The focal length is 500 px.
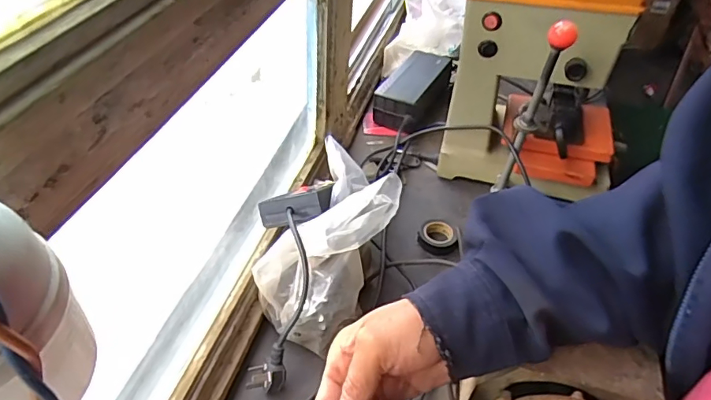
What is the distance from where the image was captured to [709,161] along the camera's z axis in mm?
297

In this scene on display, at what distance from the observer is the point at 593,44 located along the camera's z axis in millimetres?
508

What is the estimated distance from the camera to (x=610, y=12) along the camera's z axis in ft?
1.574

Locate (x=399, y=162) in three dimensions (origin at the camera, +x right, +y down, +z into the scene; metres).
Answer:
(0.061, -0.052, 0.689)

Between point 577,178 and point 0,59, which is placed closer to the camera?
point 0,59

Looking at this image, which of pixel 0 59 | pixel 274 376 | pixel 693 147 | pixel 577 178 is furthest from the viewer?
pixel 577 178

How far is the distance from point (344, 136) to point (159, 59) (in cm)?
46.8

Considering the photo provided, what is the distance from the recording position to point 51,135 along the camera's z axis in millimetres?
201

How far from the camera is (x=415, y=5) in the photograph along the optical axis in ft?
2.731

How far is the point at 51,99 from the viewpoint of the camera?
194 millimetres

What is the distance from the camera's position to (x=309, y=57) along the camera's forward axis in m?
0.553

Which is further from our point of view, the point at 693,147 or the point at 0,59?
the point at 693,147

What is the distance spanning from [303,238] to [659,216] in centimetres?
28.1

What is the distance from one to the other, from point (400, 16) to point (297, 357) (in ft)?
1.970

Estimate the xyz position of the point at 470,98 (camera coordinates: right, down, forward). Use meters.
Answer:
(0.139, -0.122, 0.597)

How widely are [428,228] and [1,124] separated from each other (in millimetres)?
493

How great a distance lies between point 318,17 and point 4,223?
437 mm

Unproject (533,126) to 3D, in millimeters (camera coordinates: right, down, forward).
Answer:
(190, -79, 532)

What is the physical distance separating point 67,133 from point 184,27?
0.313ft

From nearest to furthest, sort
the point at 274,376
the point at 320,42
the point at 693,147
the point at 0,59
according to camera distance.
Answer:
the point at 0,59 < the point at 693,147 < the point at 274,376 < the point at 320,42

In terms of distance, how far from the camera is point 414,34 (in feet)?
2.571

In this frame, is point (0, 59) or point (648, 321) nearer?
point (0, 59)

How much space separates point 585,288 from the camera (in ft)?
0.995
